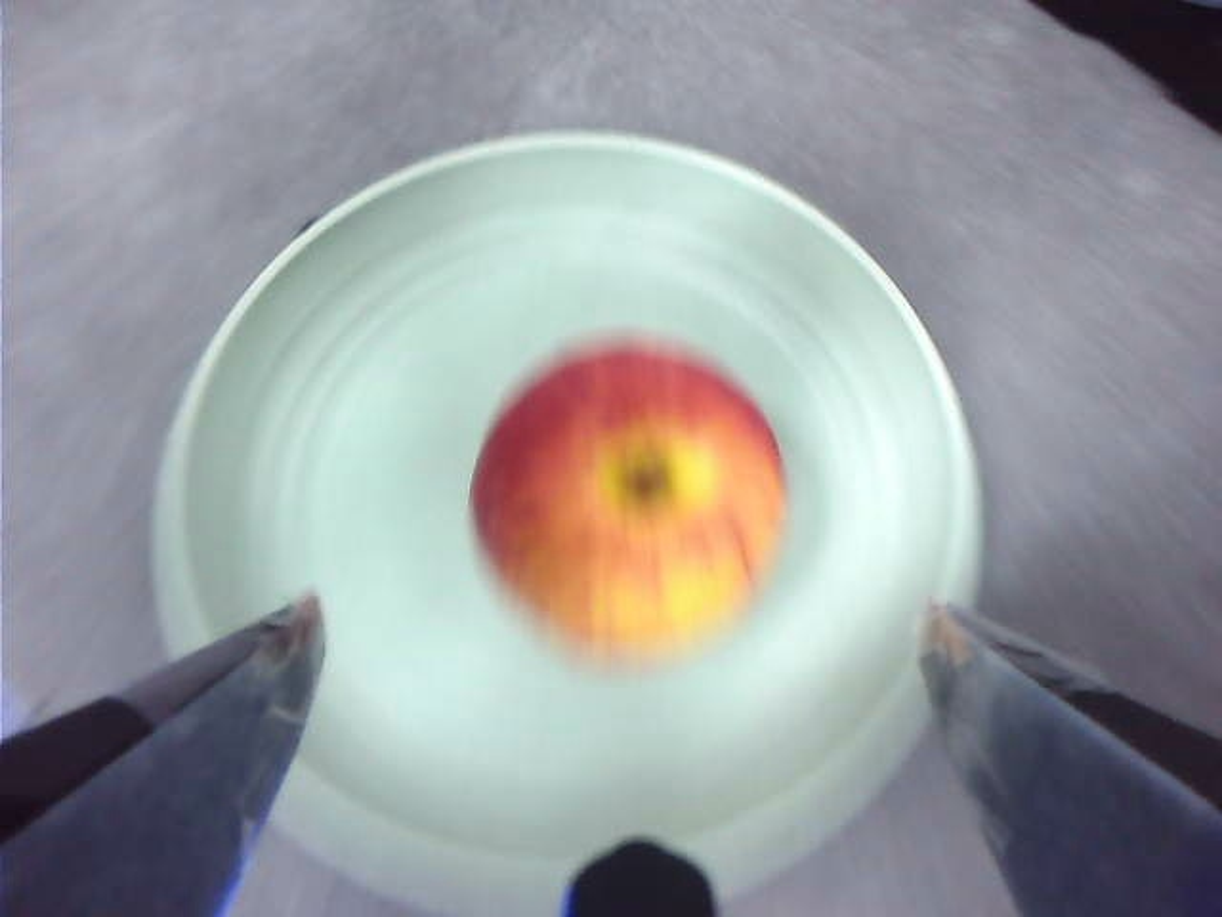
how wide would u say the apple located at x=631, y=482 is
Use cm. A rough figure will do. 6 cm
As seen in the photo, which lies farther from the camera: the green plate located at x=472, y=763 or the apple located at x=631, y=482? The green plate
